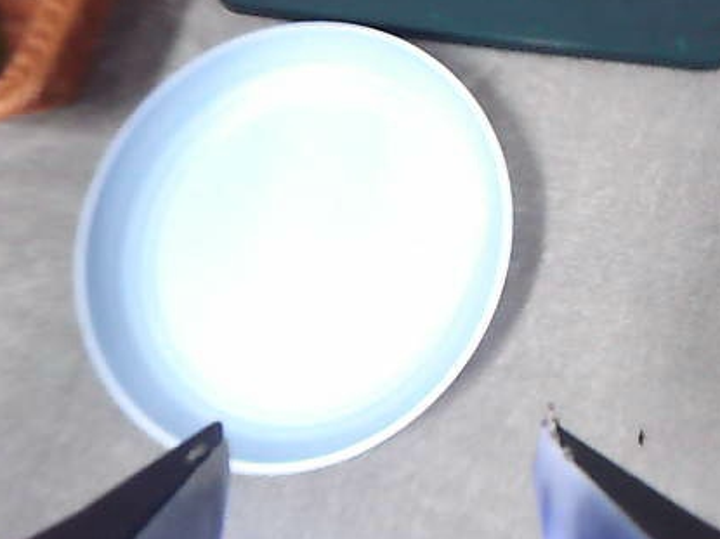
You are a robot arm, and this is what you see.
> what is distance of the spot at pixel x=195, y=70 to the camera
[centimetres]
37 centimeters
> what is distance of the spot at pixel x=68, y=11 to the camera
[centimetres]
38 centimeters
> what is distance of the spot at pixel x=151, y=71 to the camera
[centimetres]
41 centimeters
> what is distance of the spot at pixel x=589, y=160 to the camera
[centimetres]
33 centimeters
